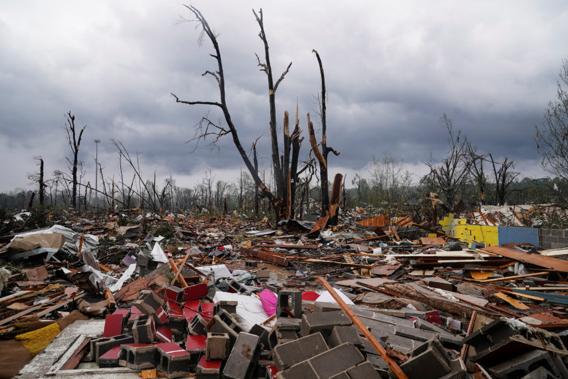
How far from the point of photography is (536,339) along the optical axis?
3.07 m

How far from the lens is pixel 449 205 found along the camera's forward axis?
2258 centimetres

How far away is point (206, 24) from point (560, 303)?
16.2 metres

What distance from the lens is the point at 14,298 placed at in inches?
202

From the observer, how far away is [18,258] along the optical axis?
7020 mm

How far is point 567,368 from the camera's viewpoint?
9.68 ft

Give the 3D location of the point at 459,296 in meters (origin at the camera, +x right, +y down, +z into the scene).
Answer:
(2.83, 1.72, 5.16)

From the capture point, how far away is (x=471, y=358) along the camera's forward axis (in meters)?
3.09

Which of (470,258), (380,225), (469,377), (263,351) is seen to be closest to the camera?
(469,377)

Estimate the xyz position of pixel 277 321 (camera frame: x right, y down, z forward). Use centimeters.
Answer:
(-7, 142, 345)

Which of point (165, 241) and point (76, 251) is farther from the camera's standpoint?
point (165, 241)

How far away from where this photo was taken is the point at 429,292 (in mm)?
5152

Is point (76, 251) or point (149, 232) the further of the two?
point (149, 232)

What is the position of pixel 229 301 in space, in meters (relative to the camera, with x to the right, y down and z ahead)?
(-0.66, 1.37, 3.93)

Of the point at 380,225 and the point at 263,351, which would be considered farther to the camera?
the point at 380,225

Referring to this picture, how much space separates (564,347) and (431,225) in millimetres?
10982

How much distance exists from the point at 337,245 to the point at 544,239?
583 centimetres

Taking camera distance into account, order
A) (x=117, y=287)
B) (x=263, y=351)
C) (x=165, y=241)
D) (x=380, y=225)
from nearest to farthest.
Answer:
1. (x=263, y=351)
2. (x=117, y=287)
3. (x=165, y=241)
4. (x=380, y=225)

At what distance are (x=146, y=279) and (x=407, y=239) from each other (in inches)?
352

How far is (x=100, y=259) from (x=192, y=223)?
7768 mm

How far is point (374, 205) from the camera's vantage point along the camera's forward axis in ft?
56.2

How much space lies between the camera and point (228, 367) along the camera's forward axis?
2.84 metres

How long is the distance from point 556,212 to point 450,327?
44.1 ft
